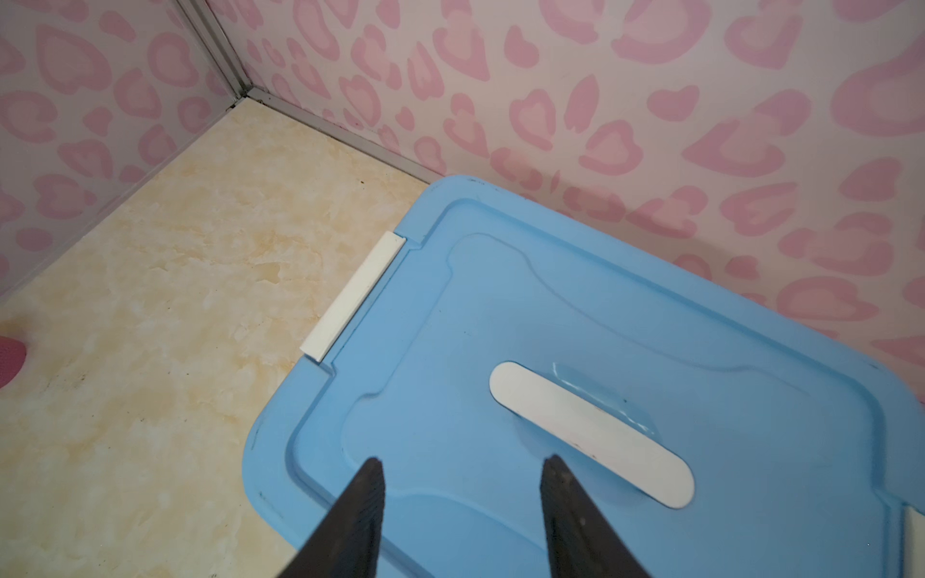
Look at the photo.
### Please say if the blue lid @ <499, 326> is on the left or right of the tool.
right

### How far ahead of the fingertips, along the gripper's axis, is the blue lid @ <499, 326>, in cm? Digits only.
11.2

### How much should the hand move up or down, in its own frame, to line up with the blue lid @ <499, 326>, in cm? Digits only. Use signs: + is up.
-2.4

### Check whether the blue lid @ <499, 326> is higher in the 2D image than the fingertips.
yes

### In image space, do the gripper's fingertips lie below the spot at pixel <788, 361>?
yes

